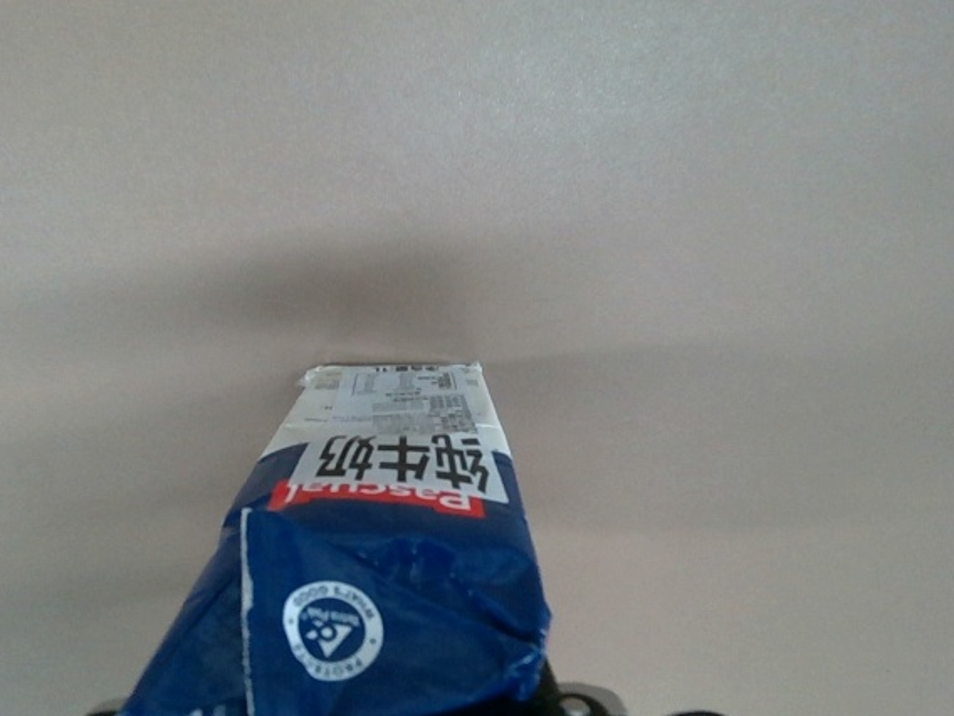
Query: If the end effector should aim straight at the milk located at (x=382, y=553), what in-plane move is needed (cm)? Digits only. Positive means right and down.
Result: +0.3, -3.5
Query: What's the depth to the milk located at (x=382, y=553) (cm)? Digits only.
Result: 12.7
